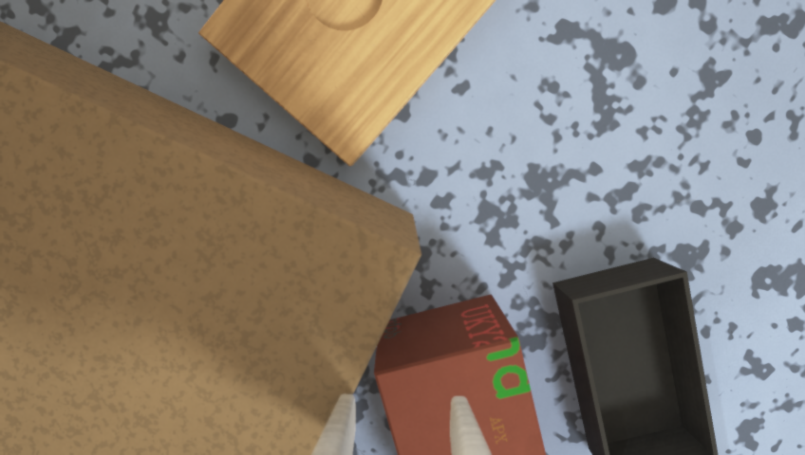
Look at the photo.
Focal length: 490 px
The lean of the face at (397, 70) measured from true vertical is 90°.
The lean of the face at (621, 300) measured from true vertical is 90°.
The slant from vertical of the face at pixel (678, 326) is 0°.
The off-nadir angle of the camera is 9°.
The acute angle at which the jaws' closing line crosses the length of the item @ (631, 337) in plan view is 75°.
